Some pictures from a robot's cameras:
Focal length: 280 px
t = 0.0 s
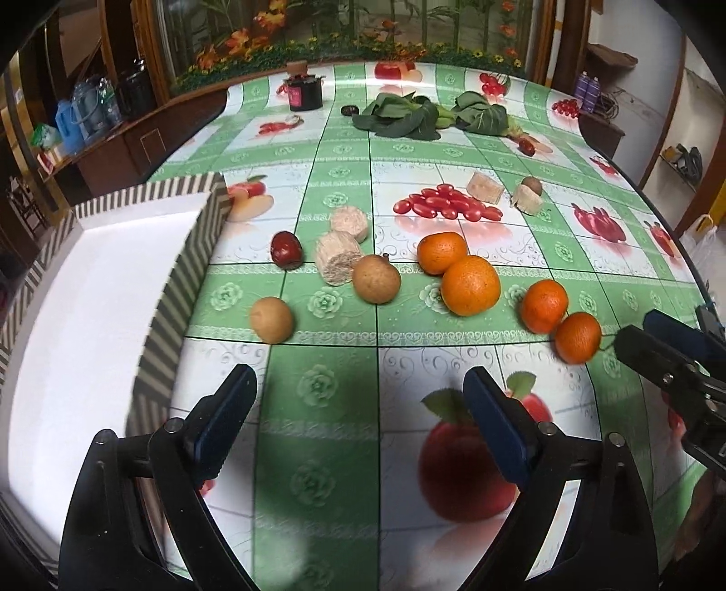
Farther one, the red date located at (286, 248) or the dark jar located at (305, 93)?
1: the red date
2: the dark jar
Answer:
2
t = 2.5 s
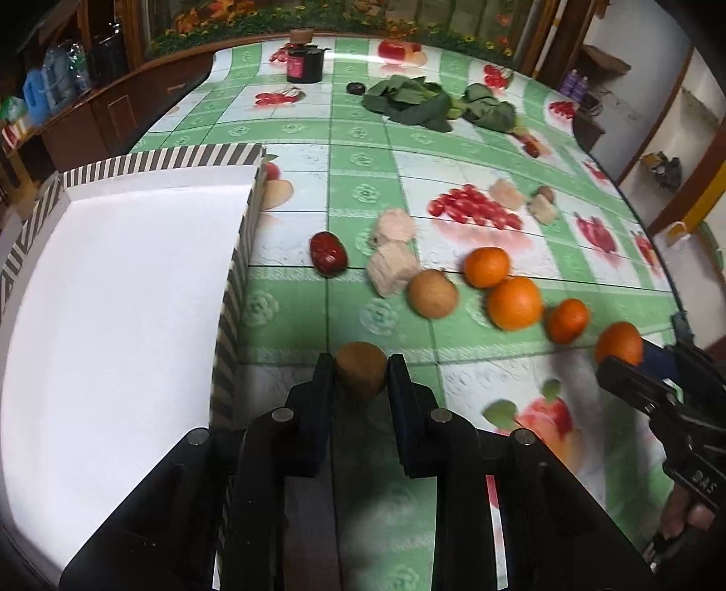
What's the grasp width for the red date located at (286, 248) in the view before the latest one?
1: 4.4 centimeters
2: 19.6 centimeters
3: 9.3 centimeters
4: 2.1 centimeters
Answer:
4
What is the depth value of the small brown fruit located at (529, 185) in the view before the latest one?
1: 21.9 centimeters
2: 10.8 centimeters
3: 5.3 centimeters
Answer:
1
